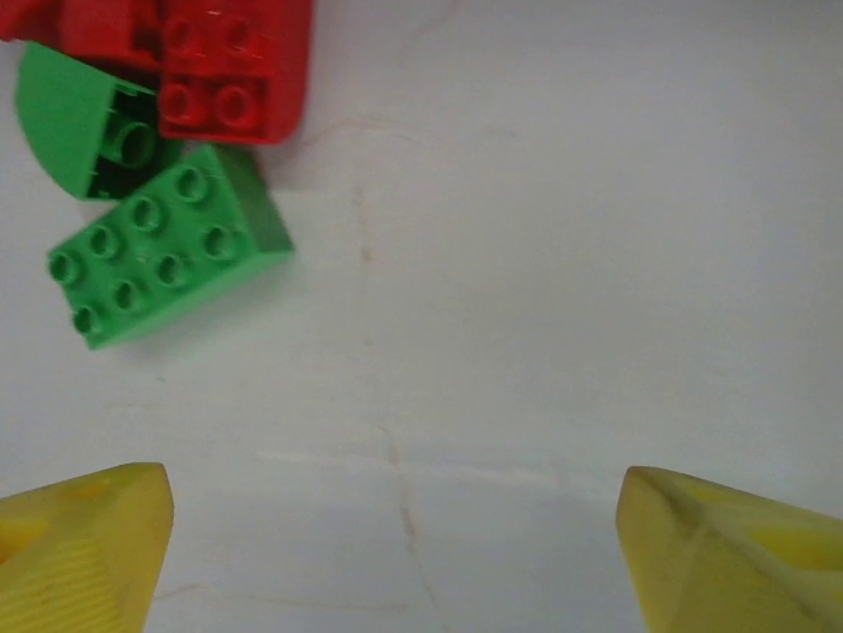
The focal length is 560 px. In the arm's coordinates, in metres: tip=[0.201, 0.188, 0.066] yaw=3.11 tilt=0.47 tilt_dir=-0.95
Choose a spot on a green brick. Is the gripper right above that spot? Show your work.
Green brick: pixel (167, 260)
Going straight down, the gripper lands at: (456, 402)
Offset right in the picture: about -0.073 m
Offset up in the picture: about 0.037 m
Picture right, in the arm's axes = (cos(yaw), sin(yaw)) = (cos(3.11), sin(3.11)) = (-1.000, 0.032)
Picture up, in the arm's axes = (-sin(yaw), cos(yaw)) = (-0.032, -1.000)
Move = offset right * picture right + offset up * picture up = -0.073 * (-1.000, 0.032) + 0.037 * (-0.032, -1.000) = (0.072, -0.039) m
New position = tip + move = (0.201, 0.188) + (0.072, -0.039) = (0.273, 0.149) m
Distance to move = sqrt(0.072^2 + (-0.039)^2) = 0.082 m
Lined up (within 0.02 m)? 0.082 >= 0.02, so no
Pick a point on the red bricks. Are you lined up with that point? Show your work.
Red bricks: pixel (229, 54)
Going straight down, the gripper lands at: (456, 402)
Offset right in the picture: about -0.051 m
Offset up in the picture: about 0.085 m
Picture right, in the arm's axes = (cos(yaw), sin(yaw)) = (cos(3.11), sin(3.11)) = (-1.000, 0.032)
Picture up, in the arm's axes = (-sin(yaw), cos(yaw)) = (-0.032, -1.000)
Move = offset right * picture right + offset up * picture up = -0.051 * (-1.000, 0.032) + 0.085 * (-0.032, -1.000) = (0.048, -0.087) m
New position = tip + move = (0.201, 0.188) + (0.048, -0.087) = (0.249, 0.101) m
Distance to move = sqrt(0.048^2 + (-0.087)^2) = 0.099 m
Lined up (within 0.02 m)? 0.099 >= 0.02, so no
